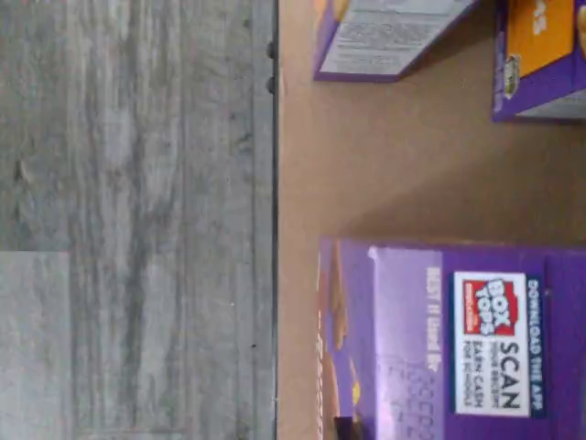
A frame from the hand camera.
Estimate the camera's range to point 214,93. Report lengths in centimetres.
Approx. 37.5 centimetres
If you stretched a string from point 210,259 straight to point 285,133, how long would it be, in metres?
Approx. 0.114 metres
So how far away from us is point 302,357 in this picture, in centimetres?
Approx. 31.8 centimetres
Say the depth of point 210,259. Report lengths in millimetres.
Approx. 379 millimetres
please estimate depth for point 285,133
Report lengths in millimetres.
Approx. 312 millimetres
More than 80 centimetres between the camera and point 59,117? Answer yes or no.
No
